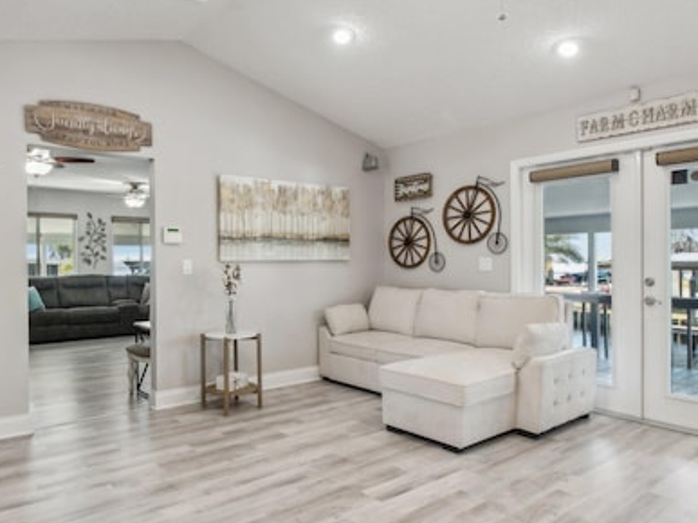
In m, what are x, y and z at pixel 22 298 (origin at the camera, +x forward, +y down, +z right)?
(3.70, 0.27, -2.41)

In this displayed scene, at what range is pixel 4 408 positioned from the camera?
361 centimetres

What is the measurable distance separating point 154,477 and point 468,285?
137 inches

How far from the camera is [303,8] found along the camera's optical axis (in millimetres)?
3912

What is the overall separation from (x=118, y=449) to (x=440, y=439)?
7.14ft

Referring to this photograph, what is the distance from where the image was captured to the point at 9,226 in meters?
3.67

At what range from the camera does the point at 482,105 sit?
4.98m

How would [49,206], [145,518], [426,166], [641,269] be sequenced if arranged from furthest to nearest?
[49,206], [426,166], [641,269], [145,518]

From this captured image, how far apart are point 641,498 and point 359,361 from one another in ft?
8.53

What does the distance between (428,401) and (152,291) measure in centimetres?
245

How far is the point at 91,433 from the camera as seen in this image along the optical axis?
3743 mm

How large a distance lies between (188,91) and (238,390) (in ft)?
8.73

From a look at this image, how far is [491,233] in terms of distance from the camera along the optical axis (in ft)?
17.2

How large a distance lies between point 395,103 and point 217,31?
179 centimetres

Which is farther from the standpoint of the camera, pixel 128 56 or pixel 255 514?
pixel 128 56

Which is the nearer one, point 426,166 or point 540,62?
point 540,62

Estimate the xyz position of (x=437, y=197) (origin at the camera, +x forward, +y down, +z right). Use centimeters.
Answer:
(573, -66, 90)

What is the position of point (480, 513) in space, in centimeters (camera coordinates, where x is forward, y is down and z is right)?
(275, 127, 65)

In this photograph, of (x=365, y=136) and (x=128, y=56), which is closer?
(x=128, y=56)

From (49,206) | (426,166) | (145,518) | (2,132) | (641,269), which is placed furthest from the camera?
(49,206)

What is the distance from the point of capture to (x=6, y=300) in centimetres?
363

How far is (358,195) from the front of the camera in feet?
19.8

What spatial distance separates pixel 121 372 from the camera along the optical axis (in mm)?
5795
